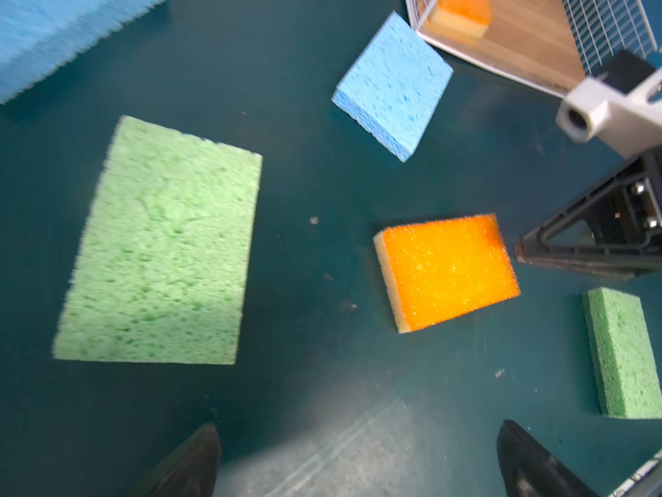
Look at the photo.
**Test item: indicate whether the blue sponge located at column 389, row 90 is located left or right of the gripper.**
To line up with the blue sponge located at column 389, row 90, the gripper must shift right.

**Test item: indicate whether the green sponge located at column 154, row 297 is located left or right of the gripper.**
To line up with the green sponge located at column 154, row 297, the gripper must shift left.

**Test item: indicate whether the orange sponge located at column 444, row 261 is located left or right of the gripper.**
To line up with the orange sponge located at column 444, row 261, the gripper must shift right.

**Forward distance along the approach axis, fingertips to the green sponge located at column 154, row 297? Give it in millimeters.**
Ignoring sideways offset, the green sponge located at column 154, row 297 is ahead of the fingertips along the tool axis by 50 mm.

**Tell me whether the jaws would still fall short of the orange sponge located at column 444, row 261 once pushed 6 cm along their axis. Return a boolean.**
True

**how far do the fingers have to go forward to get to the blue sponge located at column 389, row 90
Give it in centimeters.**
The fingertips would draw even with the blue sponge located at column 389, row 90 after a forward move of 20.1 cm.

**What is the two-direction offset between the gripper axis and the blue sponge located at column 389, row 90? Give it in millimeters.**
The alignment correction needed for the blue sponge located at column 389, row 90 in gripper coordinates is 28 mm right and 108 mm up.

